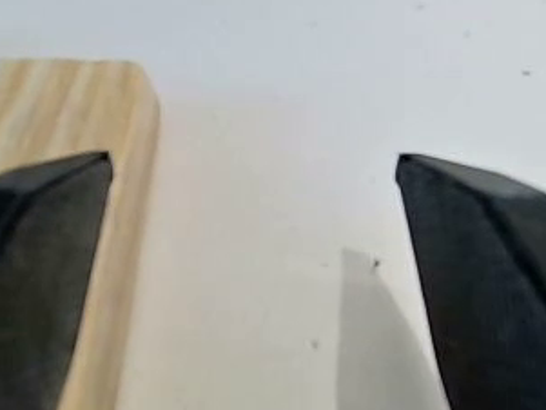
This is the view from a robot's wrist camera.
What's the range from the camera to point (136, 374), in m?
0.098 m
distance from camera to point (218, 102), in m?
0.141 m
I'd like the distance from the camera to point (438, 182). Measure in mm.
90 mm
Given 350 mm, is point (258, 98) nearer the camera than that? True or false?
true
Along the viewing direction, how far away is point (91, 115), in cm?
11.3 cm
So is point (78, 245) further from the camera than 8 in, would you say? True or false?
false
